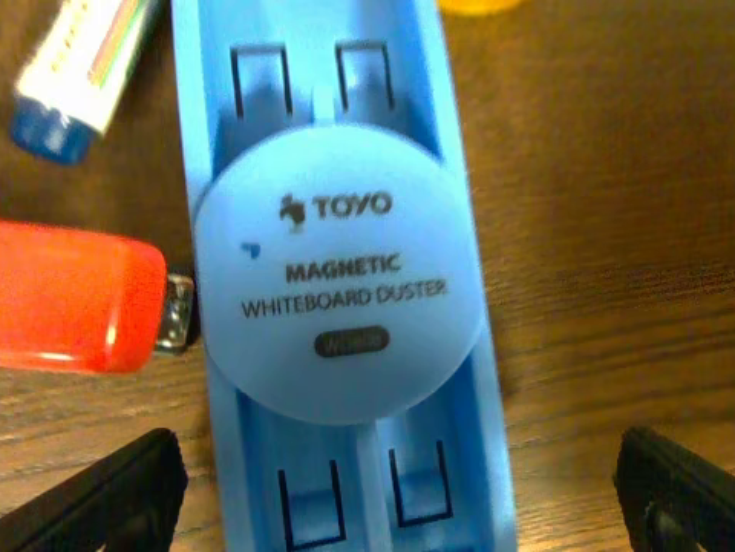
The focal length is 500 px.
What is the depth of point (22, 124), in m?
0.094
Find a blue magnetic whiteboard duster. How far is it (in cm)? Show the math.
Pixel: (356, 397)
Edges: (199, 290), (478, 261)
Apparent size = sqrt((478 - 199)**2 + (290 - 261)**2) = 281 px
Actual size ~ 5.0 cm
Distance = focal length * actual size / apparent size = 500 * 5.0 / 281 = 8.9 cm
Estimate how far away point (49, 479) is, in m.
0.102
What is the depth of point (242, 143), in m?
0.105
